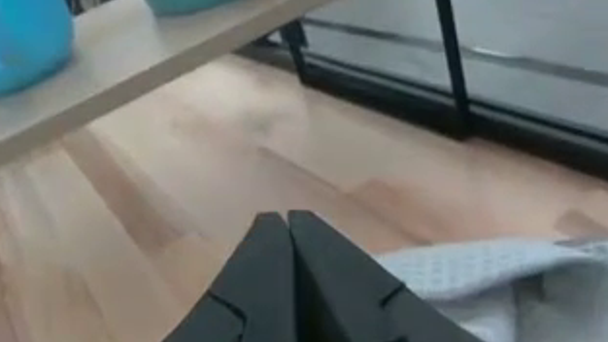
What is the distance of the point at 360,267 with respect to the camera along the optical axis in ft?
0.280

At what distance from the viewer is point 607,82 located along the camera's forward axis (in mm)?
2093

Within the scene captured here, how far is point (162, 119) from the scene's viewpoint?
621mm

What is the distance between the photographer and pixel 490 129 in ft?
1.434

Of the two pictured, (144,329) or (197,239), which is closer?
(144,329)

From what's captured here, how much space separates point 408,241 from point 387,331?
12.32 inches

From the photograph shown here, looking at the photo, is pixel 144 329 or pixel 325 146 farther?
pixel 325 146

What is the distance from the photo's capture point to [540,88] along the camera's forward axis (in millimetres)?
2162

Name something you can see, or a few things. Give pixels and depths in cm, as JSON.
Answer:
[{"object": "grey cloth", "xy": [562, 288], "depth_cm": 28.3}]

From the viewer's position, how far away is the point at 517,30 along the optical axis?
255.7 cm

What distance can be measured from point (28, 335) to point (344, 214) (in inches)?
8.54

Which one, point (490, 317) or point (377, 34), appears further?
point (377, 34)

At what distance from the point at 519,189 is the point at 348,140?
0.452 feet

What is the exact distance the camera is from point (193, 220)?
454 mm

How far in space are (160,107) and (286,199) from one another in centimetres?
26.5

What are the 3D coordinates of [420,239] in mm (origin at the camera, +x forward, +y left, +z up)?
(376, -65, -39)

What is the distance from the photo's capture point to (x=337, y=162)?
46.7 centimetres

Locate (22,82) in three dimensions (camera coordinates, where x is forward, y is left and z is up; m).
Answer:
(0.328, 0.155, 0.048)
